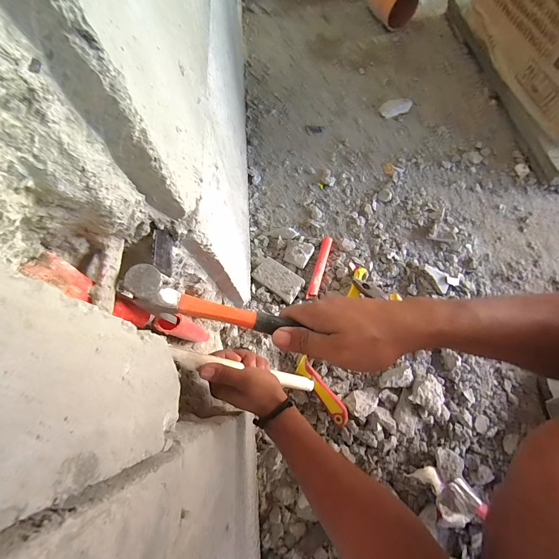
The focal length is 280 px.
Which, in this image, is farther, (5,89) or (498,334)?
(498,334)

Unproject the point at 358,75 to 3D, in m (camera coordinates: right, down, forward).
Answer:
(0.236, -0.611, 0.830)

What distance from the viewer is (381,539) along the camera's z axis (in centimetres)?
25.9

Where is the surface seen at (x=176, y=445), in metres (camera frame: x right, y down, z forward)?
(-0.066, 0.106, 0.178)

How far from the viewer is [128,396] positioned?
0.372ft

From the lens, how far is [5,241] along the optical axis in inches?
5.47

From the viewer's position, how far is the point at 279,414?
0.331 metres

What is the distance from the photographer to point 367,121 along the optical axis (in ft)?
2.515

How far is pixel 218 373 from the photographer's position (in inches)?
12.36

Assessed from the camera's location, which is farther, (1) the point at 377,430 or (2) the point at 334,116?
(2) the point at 334,116

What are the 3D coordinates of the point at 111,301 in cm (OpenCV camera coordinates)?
(-11.6, 1.5, 19.1)

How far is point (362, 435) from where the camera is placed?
1.514 ft

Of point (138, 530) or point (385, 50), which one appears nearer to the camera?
point (138, 530)

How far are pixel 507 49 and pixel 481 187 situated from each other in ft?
1.265

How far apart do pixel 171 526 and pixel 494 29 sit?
3.868 feet

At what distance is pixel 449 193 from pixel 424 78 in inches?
16.96

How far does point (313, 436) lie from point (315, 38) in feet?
3.659

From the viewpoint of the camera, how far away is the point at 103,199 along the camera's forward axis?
158mm

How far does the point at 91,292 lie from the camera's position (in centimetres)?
18.8

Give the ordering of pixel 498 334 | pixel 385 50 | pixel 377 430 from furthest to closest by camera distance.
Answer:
1. pixel 385 50
2. pixel 377 430
3. pixel 498 334

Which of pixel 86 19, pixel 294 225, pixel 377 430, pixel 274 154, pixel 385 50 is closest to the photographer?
pixel 86 19

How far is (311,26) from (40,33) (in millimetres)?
1119

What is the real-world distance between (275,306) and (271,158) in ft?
1.371
